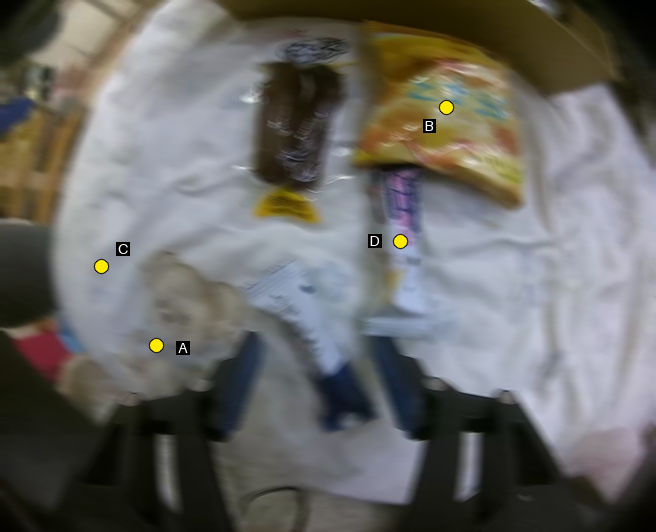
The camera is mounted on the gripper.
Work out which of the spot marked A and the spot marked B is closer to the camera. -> That's the spot marked B.
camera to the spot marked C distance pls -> Looks like 143 mm.
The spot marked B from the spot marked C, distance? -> Estimated: 245 mm.
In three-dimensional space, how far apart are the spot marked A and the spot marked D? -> They're about 158 mm apart.
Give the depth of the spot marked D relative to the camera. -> Maybe 106 mm.
